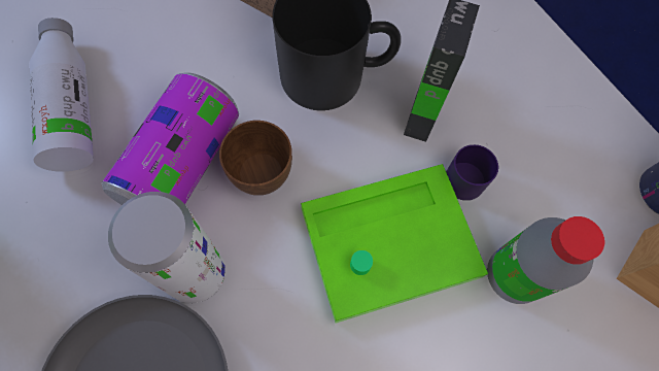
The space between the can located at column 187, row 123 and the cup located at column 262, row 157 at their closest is 0.3 inches.
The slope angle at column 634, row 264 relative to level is 90 degrees.
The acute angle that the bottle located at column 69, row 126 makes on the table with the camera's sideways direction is 76 degrees.
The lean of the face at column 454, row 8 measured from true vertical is 90 degrees.
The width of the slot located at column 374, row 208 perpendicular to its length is 0.9 inches.
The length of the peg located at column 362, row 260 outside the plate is 0.6 inches.
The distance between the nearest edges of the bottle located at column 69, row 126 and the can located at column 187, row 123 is 1.3 inches.
